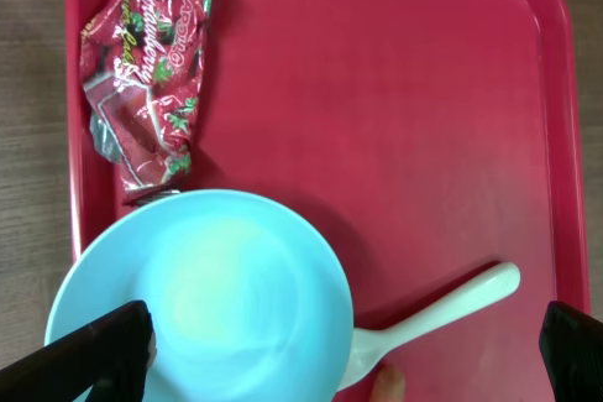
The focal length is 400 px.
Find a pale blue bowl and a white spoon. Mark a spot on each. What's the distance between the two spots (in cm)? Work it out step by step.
Pale blue bowl: at (230, 266), depth ≈ 20.9 cm
White spoon: at (491, 286), depth ≈ 25.2 cm
Gap across the image ≈ 15.3 cm
Depth gap = 25.2 − 20.9 = 4.3 cm
Straight-line distance = √(gap across the image² + depth gap²) = √(15.3² + 4.3²) = 15.9 cm
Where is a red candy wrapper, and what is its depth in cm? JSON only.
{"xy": [145, 36], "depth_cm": 19.2}
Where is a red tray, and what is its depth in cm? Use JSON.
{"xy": [389, 116], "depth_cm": 24.6}
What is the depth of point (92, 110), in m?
0.180
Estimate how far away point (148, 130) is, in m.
0.189
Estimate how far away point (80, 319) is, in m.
0.158
